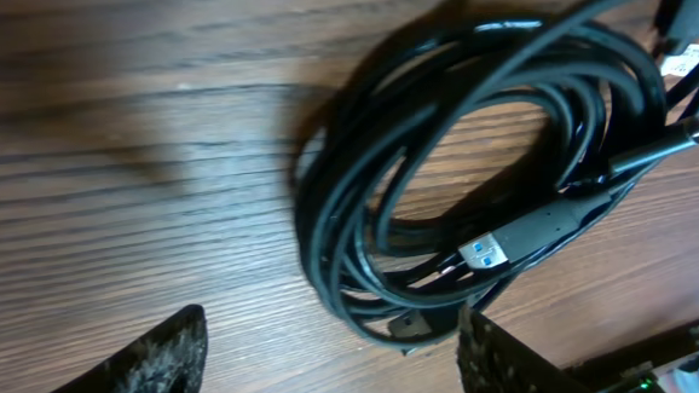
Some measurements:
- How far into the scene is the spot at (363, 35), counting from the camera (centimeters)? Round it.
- 9 cm
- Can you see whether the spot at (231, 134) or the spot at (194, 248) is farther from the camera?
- The spot at (194, 248)
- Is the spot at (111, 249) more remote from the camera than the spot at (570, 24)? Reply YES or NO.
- YES
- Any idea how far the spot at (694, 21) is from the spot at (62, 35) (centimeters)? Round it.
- 16 cm
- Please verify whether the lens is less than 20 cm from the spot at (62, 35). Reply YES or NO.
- YES
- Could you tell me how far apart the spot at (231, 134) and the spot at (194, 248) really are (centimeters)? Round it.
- 4 cm
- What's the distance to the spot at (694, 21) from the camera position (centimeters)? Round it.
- 11 cm
